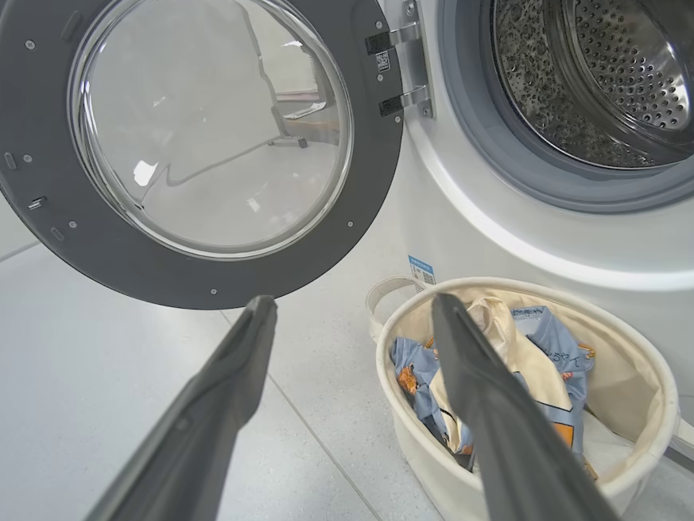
(1) The surface at 657,351 — depth?
Solution: The surface at 657,351 lies at roughly 14.4in from the camera.
(2) what is distance of the surface at 633,357 to the camera
Solution: The scene depth at the surface at 633,357 is 15.4in.
(3) Tell me the distance from the camera to the surface at 325,447.
Solution: The z-distance from the camera to the surface at 325,447 is 24.6in.
